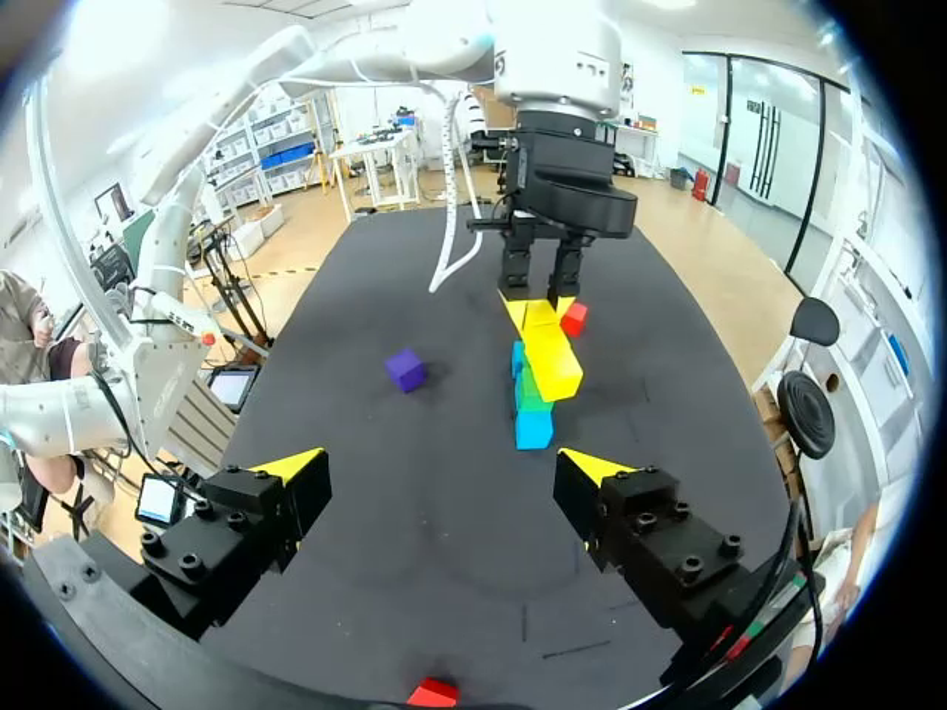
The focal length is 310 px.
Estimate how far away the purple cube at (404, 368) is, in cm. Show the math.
True size ≈ 4.1 cm
Endpoints: (395, 357), (419, 385)
Size in the image = √((419 − 395)² + (385 − 357)²) = 37 px
Distance = focal length × true size ÷ size in the image = 310 × 4.1 ÷ 37 = 34.4 cm
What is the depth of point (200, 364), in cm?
49.4
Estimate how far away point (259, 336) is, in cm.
147.6
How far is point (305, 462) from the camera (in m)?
0.087
